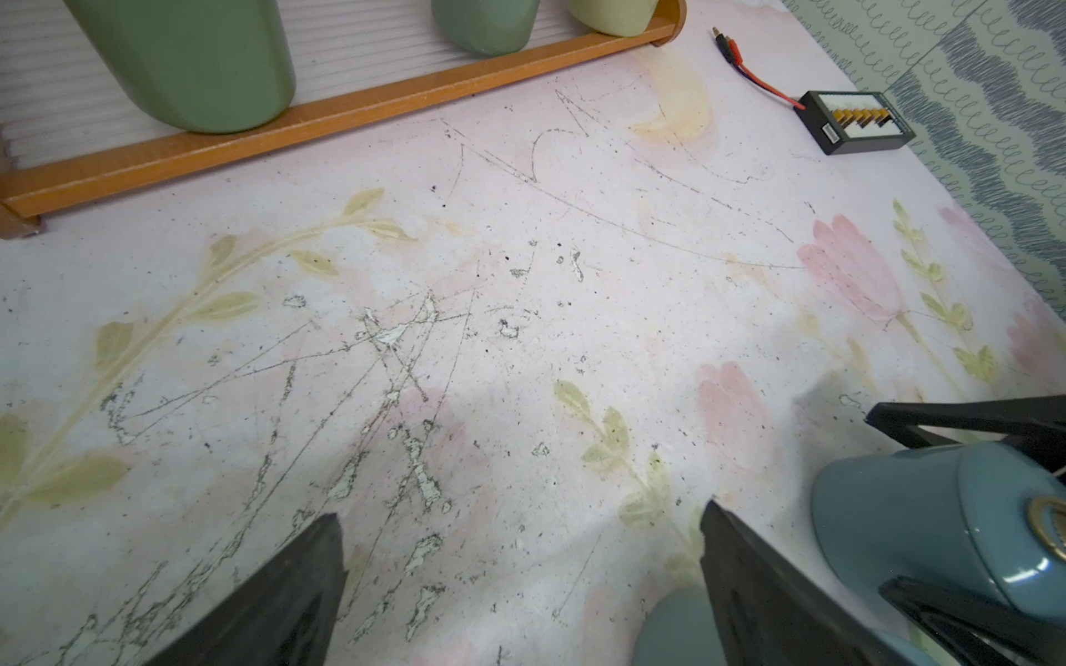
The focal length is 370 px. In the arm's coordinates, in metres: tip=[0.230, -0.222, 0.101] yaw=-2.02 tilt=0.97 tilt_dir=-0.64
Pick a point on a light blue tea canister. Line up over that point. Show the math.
Light blue tea canister: at (953, 516)
Where the gripper would land: (475, 533)
Offset right in the picture: about 0.196 m
Offset up in the picture: about 0.004 m
Picture right, in the arm's axes = (cos(yaw), sin(yaw)) = (cos(-2.02), sin(-2.02)) = (-0.434, -0.901)
Picture up, in the arm's axes = (-sin(yaw), cos(yaw)) = (0.901, -0.434)
Move = offset right * picture right + offset up * picture up = 0.196 * (-0.434, -0.901) + 0.004 * (0.901, -0.434) = (-0.081, -0.178) m
New position = tip + move = (0.230, -0.222) + (-0.081, -0.178) = (0.149, -0.400) m
Length of the move = sqrt((-0.081)^2 + (-0.178)^2) = 0.196 m
Lined up to begin with (within 0.02 m)? 0.196 >= 0.02, so no
